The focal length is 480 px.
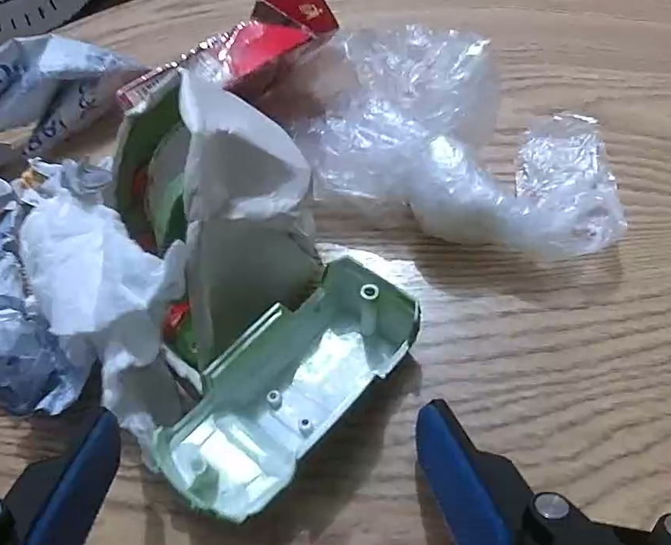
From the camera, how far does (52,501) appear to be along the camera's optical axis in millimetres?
70

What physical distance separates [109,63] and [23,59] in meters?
0.048

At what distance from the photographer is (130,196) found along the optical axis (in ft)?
0.465

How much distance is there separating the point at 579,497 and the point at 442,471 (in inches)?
2.10

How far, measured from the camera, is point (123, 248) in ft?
0.390

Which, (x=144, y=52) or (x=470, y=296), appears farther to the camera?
(x=144, y=52)

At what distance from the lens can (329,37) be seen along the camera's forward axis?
175 mm

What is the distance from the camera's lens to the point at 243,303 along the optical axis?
0.127m

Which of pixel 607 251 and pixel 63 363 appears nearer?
pixel 63 363

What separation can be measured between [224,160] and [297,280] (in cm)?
4.5

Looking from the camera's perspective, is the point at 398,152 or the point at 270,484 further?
the point at 398,152

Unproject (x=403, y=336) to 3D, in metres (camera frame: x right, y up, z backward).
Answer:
(0.019, -0.018, -0.133)

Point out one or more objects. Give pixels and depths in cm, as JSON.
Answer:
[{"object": "pale green plastic tray", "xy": [291, 396], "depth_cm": 12.7}, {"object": "red box", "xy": [287, 28], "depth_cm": 16.4}]

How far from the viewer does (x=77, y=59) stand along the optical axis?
0.665 feet

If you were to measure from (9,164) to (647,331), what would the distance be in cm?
30.9

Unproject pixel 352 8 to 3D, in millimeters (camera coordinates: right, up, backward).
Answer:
(15, 160, -260)

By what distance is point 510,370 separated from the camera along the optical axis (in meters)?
0.139

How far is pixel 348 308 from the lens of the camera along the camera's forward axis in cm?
13.9
